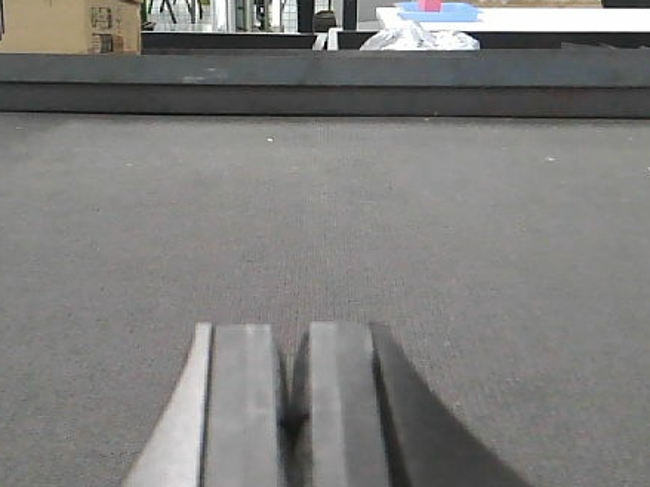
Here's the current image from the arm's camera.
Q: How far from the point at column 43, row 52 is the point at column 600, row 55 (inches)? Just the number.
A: 27.5
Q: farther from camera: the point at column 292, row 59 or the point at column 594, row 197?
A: point at column 292, row 59
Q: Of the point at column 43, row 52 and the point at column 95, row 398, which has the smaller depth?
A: point at column 95, row 398
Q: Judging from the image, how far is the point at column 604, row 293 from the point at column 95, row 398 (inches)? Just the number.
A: 12.9
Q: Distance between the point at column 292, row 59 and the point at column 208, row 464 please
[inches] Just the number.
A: 33.9
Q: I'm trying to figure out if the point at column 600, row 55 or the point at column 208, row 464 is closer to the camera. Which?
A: point at column 208, row 464
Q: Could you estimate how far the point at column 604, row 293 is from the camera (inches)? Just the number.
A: 19.8
